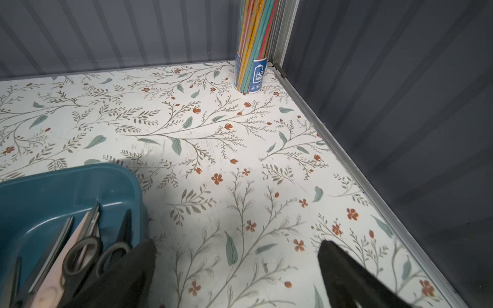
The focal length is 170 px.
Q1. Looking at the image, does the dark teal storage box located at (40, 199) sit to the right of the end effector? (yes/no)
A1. No.

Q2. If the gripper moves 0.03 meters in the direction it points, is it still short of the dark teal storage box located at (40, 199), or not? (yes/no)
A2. Yes.

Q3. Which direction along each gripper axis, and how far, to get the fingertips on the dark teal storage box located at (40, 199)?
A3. Left 0.218 meters, down 0.041 meters and forward 0.082 meters.

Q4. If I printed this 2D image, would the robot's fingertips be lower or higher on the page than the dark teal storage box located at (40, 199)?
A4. Lower.

